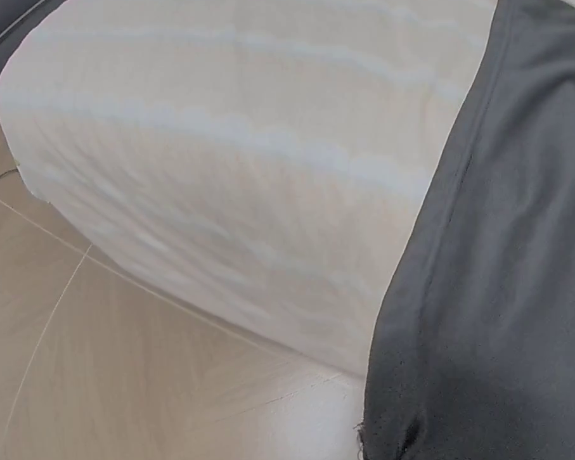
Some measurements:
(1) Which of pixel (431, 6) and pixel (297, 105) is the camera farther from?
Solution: pixel (431, 6)
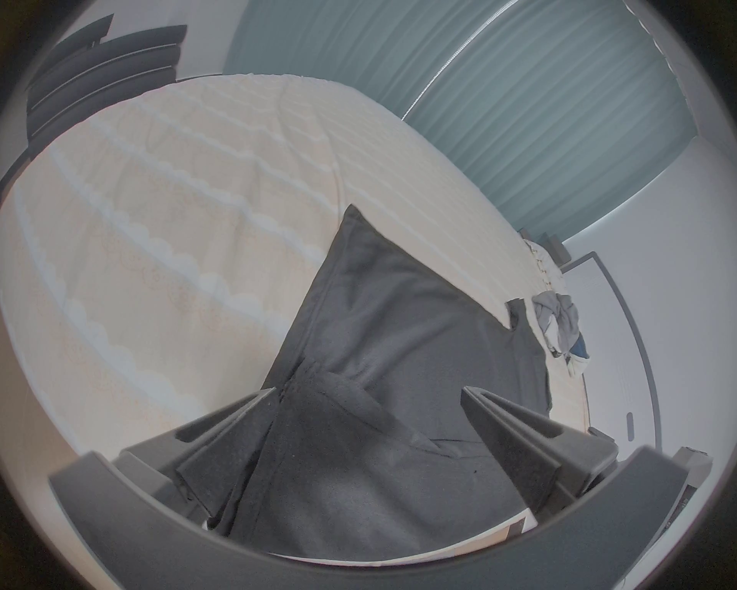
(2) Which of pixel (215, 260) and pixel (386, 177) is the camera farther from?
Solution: pixel (386, 177)
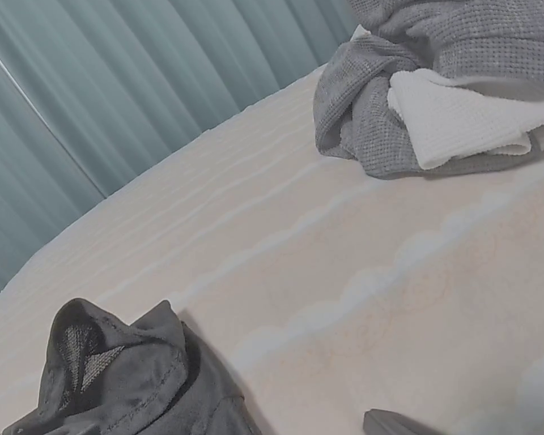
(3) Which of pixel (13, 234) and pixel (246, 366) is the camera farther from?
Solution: pixel (13, 234)
